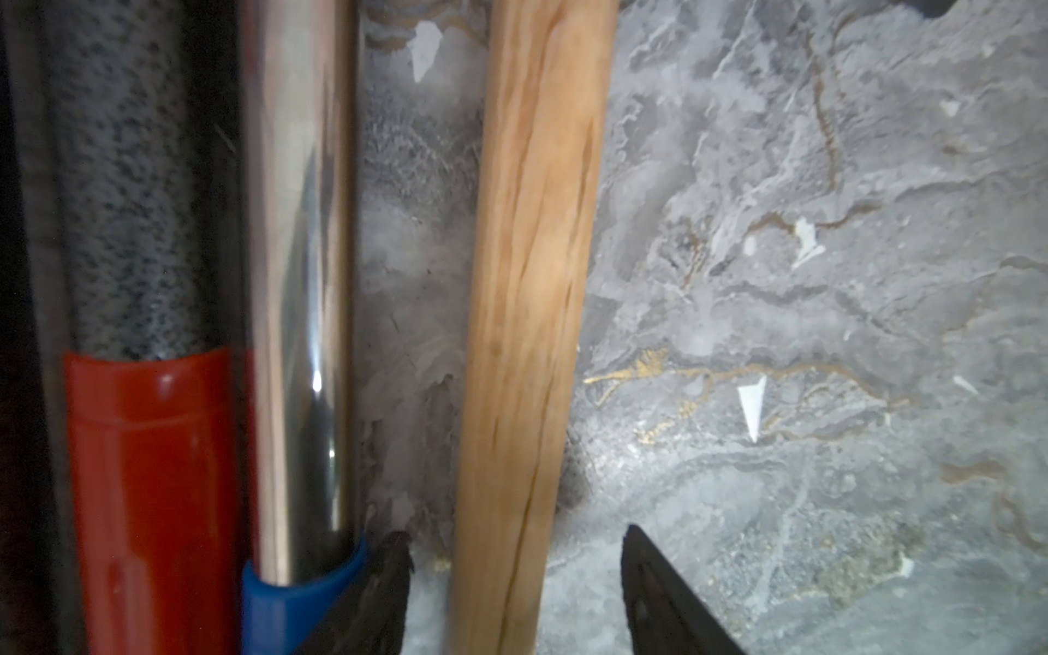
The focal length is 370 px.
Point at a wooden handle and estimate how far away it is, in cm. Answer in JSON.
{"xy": [551, 37], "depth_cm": 6.7}
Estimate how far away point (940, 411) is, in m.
0.13
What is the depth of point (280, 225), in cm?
6.4
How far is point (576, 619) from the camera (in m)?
0.11
